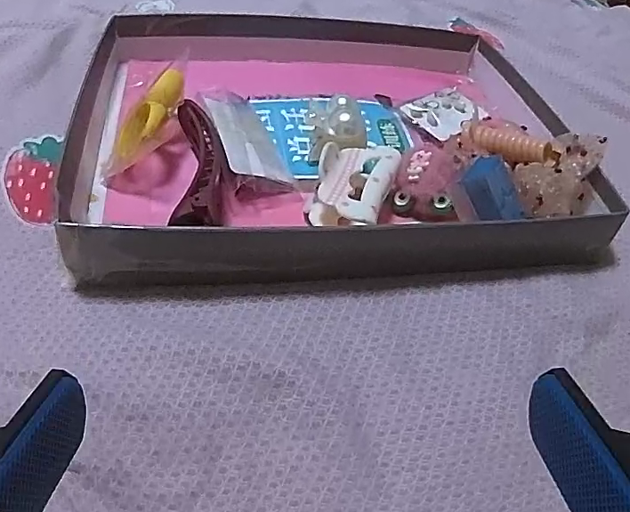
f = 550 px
From the viewpoint of this photo, the yellow clip near 149,112 is 0.28 m away.
From the viewpoint of this photo, the blue packet near 296,136 is 0.34 m away.
From the viewpoint of this photo, the shallow dark box near 330,259 is 0.25 m away.
From the viewpoint of this photo, the purple blanket near 304,373 is 0.23 m away.
From the viewpoint of this photo, the white clip near 349,190 is 0.26 m away.
From the viewpoint of this photo, the point at 513,439 is 0.22 m away.
